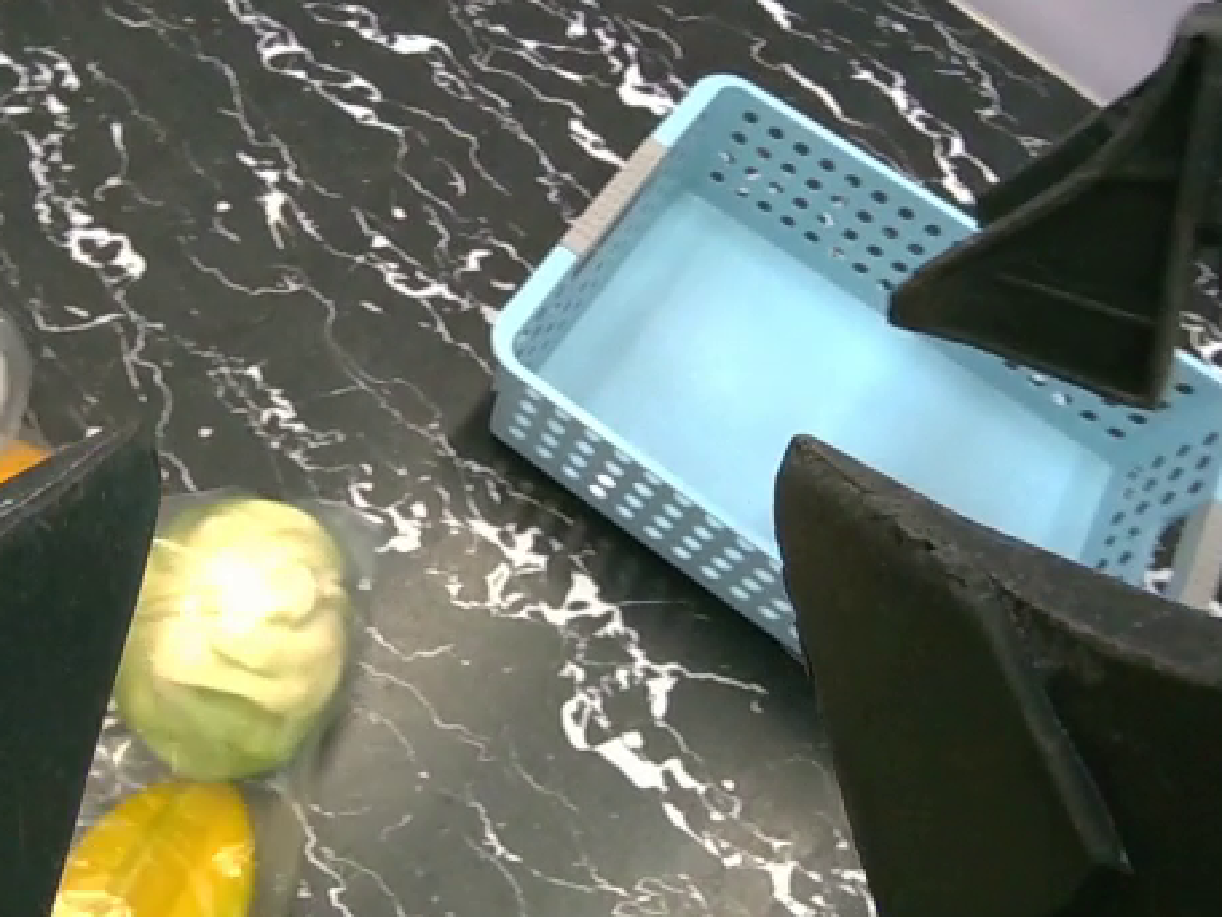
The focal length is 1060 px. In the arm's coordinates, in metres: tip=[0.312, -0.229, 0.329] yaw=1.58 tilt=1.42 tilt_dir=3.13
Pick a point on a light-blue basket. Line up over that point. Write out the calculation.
Light-blue basket: pixel (700, 325)
Going straight down, the gripper lands at: (334, 770)
Gap right in the picture ≈ 0.171 m
Gap up in the picture ≈ 0.216 m
Picture right, in the arm's axes = (cos(yaw), sin(yaw)) = (cos(1.58), sin(1.58)) = (-0.009, 1.000)
Picture up, in the arm's axes = (-sin(yaw), cos(yaw)) = (-1.000, -0.009)
Move = gap right · picture right + gap up · picture up = 0.171 · (-0.009, 1.000) + 0.216 · (-1.000, -0.009) = (-0.218, 0.169) m
Goal = tip + move = (0.312, -0.229) + (-0.218, 0.169) = (0.094, -0.060) m
Distance to move = √((-0.218)² + 0.169²) = 0.276 m
Already lined up (within 0.02 m)? 0.276 ≥ 0.02, so no
